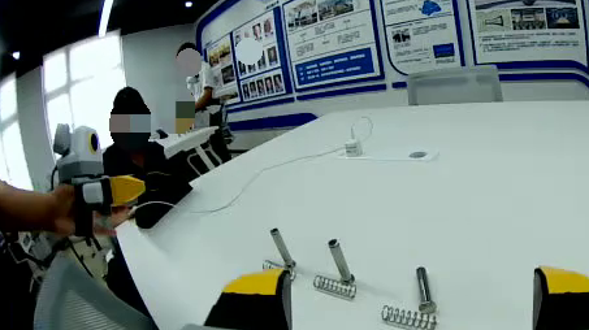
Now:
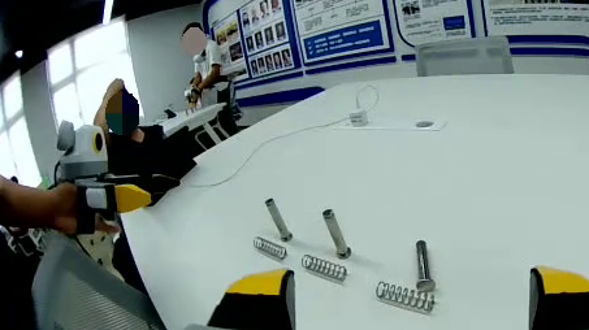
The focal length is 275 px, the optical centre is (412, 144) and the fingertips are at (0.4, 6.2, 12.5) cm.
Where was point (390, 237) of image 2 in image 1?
[392, 264]
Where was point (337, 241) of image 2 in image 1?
[341, 268]
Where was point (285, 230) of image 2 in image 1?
[289, 259]
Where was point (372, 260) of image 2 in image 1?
[375, 286]
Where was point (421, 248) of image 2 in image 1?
[422, 274]
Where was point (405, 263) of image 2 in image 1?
[406, 288]
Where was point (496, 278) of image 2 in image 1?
[496, 297]
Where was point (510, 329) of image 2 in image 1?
out of view
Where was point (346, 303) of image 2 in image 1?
[353, 326]
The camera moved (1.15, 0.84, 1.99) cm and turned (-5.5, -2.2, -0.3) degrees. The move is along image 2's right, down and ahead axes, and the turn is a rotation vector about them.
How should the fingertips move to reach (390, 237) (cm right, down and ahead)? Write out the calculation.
Match in image 1: (392, 264)
Lens distortion: too large to triangulate
Depth by eye ≈ 29.3 cm
Right of the camera ≈ -2.5 cm
Down from the camera ≈ 10.4 cm
From the fingertips = (right, down, depth) - fingertips = (-2.5, 10.4, 29.3) - (0.4, 6.2, 12.5) = (-2.9, 4.2, 16.8) cm
Would the fingertips close on that exact spot? no
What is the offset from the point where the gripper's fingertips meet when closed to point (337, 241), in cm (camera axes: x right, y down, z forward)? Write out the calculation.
Match in image 1: (341, 268)
Lens distortion: too large to triangulate
Depth by eye ≈ 26.3 cm
Right of the camera ≈ -7.8 cm
Down from the camera ≈ 10.0 cm
From the fingertips = (right, down, depth) - fingertips = (-7.8, 10.0, 26.3) - (0.4, 6.2, 12.5) = (-8.2, 3.8, 13.8) cm
Would the fingertips close on that exact spot? no
